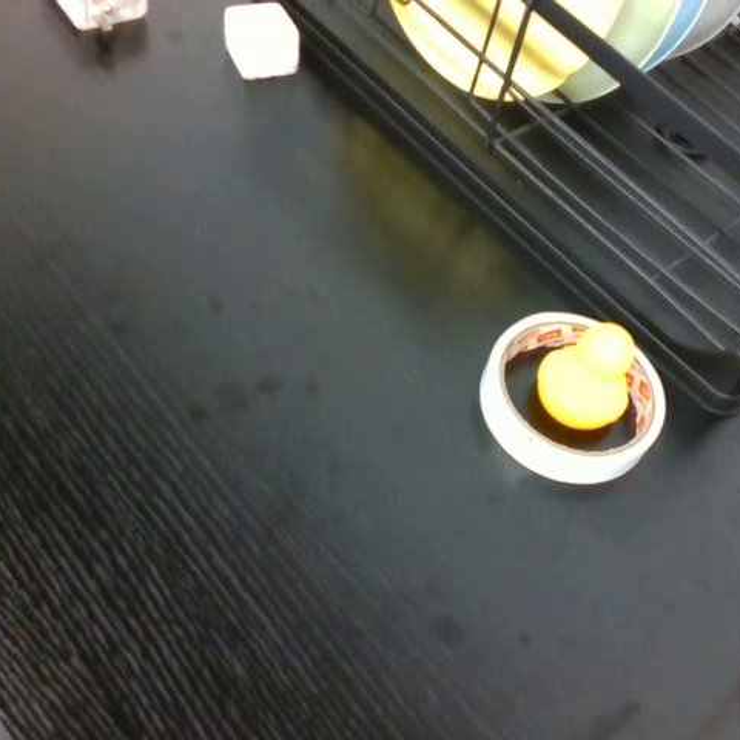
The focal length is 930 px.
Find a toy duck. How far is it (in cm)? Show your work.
Location: (581, 384)
Opposite edges: (585, 330), (585, 429)
Apparent size = 429 - 330 = 99 px
Real size ~ 4.9 cm
Distance from the camera = focal length * real size / apparent size = 930 * 4.9 / 99 = 46.0 cm
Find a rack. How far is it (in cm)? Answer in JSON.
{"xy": [719, 207], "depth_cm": 57.6}
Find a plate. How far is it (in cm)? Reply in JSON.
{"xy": [548, 60], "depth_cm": 54.4}
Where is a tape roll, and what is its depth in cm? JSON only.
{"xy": [554, 461], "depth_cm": 44.3}
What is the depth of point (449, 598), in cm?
40.2
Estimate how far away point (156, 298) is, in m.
0.46
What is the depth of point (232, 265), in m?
0.48
